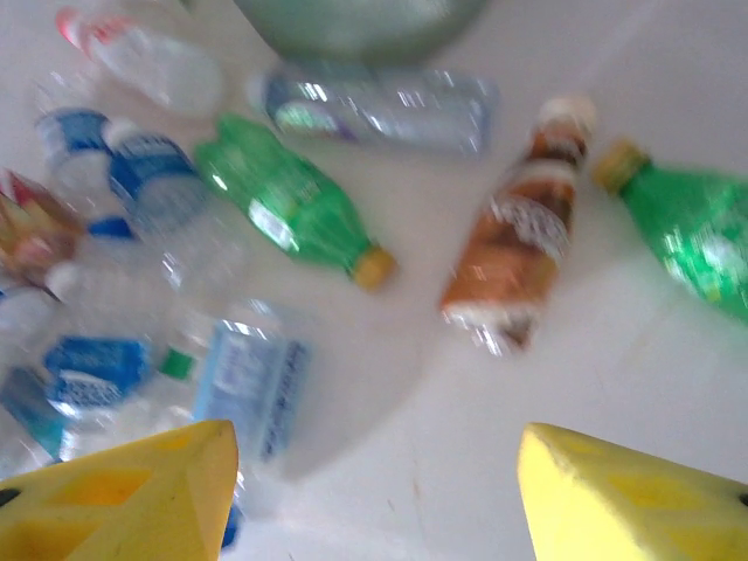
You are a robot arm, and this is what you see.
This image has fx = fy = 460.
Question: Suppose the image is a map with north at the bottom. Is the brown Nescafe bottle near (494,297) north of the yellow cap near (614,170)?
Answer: yes

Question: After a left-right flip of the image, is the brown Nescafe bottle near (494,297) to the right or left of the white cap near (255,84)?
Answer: left

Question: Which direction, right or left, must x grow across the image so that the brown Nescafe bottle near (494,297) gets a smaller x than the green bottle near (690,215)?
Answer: right

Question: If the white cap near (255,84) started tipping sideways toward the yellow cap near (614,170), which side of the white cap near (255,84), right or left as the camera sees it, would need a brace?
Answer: right

